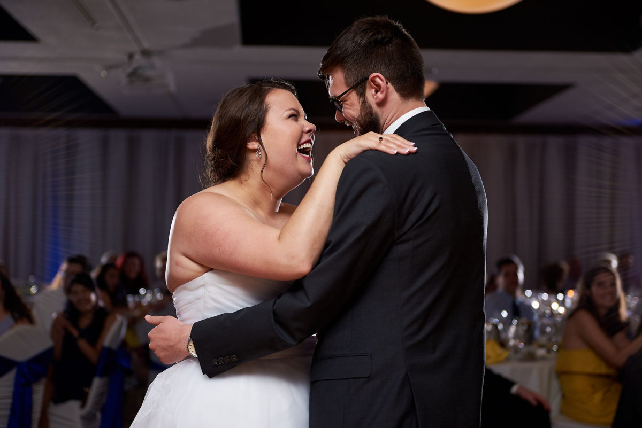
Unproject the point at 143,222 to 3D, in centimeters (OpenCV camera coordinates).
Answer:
(-290, 14, 1013)

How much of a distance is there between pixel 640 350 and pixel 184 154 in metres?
7.99

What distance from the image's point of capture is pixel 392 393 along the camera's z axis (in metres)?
1.40

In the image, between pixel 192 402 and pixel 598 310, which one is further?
pixel 598 310

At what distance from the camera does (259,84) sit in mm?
1967

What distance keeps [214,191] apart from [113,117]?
8784 millimetres

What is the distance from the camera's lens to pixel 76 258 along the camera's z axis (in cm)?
651

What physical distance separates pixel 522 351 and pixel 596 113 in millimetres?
6219

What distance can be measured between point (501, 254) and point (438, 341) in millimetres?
9634

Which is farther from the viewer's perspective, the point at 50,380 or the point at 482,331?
the point at 50,380

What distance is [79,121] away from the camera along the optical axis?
1002cm

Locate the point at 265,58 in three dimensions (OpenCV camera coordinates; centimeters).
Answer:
(-60, -168, 672)

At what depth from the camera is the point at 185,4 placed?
5254 mm

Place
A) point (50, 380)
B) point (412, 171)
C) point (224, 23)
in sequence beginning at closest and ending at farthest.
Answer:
point (412, 171), point (50, 380), point (224, 23)

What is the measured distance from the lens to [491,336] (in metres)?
4.31

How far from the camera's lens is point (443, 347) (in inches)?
57.8

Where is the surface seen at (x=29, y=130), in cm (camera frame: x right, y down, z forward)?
(-484, -140, 1034)

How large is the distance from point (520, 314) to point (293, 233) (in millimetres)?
4631

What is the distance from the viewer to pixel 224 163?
201 centimetres

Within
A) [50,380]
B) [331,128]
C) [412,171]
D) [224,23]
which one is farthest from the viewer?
[331,128]

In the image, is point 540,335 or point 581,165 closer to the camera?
point 540,335

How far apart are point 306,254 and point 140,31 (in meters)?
5.10

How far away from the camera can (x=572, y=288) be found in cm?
823
